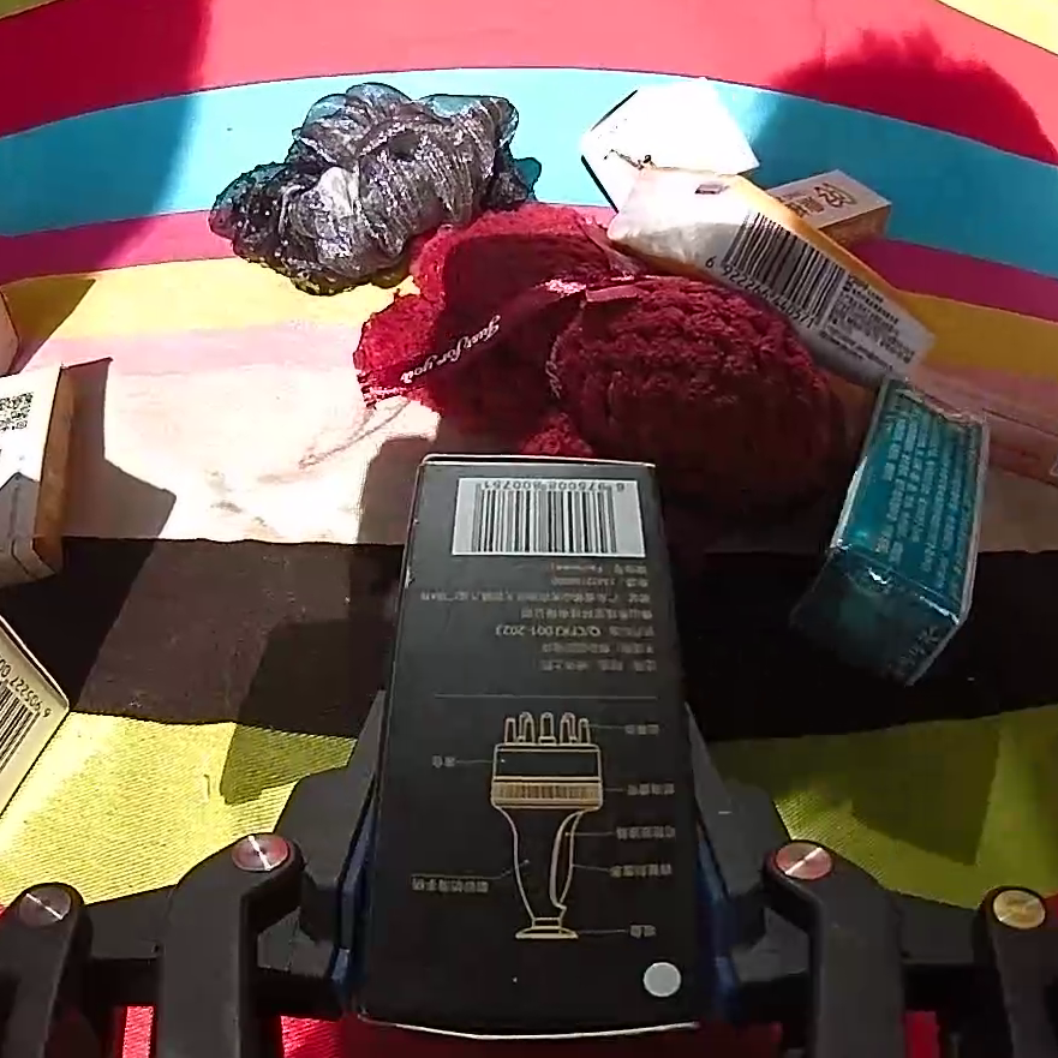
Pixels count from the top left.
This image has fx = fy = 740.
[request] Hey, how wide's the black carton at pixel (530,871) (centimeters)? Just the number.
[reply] 3.7
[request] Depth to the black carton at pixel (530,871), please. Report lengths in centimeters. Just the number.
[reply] 7.6
